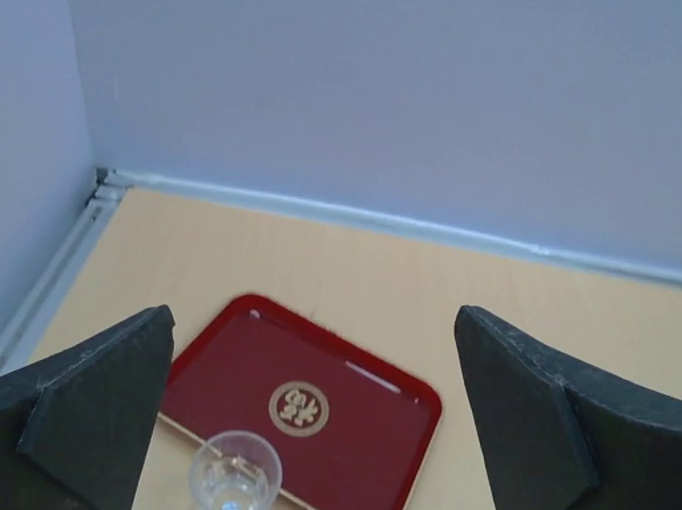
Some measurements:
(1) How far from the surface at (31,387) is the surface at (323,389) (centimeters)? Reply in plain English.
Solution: ~42.4 cm
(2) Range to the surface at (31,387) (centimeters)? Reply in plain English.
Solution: Estimated at 8.7 cm.
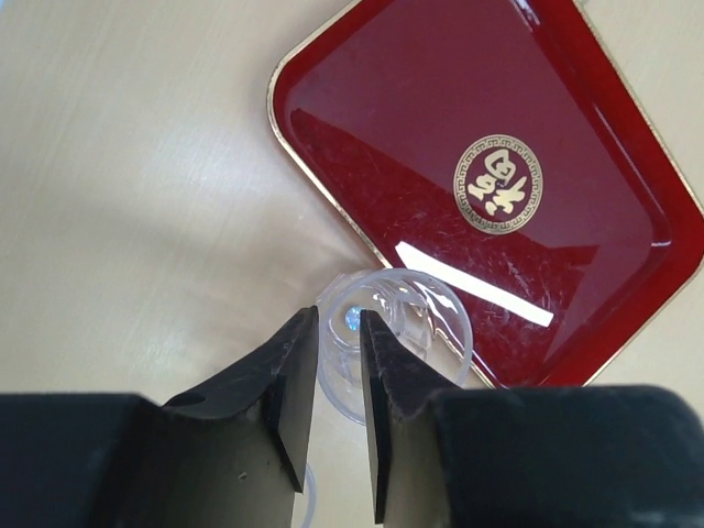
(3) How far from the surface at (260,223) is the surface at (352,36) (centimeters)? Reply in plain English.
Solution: ~10.6 cm
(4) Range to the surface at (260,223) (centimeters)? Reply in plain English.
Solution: Estimated at 21.7 cm.
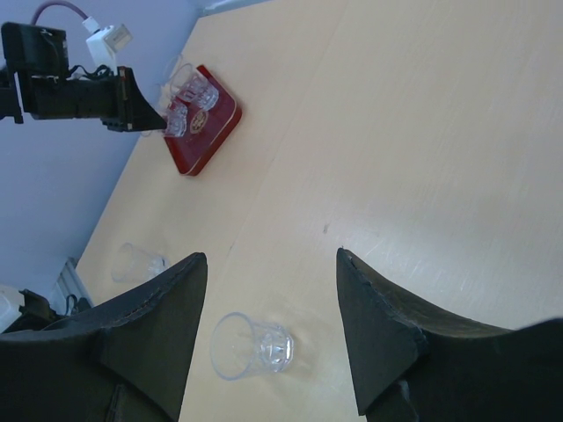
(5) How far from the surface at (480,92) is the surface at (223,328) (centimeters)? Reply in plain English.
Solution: ~40.1 cm
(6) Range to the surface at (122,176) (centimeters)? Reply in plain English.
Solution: Estimated at 85.0 cm.
